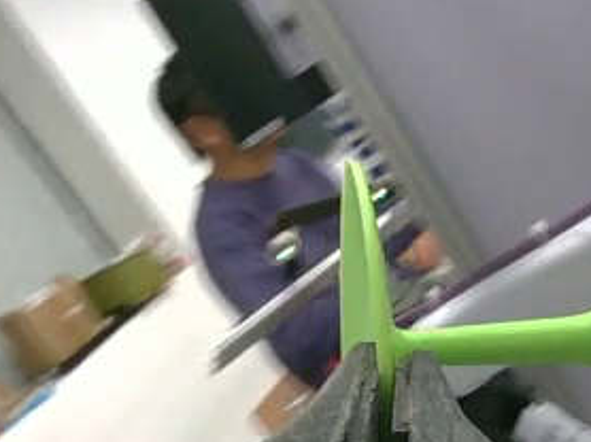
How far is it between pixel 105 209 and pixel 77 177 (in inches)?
6.85

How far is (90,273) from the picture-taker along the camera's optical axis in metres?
3.384

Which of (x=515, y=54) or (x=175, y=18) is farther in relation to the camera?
(x=175, y=18)

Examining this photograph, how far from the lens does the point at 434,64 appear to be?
0.784 metres

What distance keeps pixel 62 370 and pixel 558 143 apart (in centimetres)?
268.6

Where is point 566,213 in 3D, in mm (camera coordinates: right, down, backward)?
(262, -8, -784)

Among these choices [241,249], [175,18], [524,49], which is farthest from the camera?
[241,249]

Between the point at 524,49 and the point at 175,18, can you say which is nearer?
the point at 524,49

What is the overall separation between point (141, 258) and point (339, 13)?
8.815ft

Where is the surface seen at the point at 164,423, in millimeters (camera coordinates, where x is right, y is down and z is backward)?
(-470, 745, -3135)

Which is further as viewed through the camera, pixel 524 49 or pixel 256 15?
pixel 256 15

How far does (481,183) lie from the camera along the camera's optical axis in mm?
815

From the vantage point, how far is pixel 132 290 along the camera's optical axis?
3.399 metres

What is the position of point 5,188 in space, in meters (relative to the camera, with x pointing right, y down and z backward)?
(-1.140, -0.126, -3.553)

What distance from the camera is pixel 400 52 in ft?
2.611

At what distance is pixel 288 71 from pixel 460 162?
30.7cm

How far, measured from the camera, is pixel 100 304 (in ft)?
11.159

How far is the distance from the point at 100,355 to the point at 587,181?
2.549 m

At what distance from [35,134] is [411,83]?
3163 mm

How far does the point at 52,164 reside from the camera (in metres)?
3.754

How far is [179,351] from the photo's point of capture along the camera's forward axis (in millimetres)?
3310

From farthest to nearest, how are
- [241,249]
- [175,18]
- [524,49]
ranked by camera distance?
[241,249], [175,18], [524,49]

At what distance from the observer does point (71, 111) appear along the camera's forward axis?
11.711ft
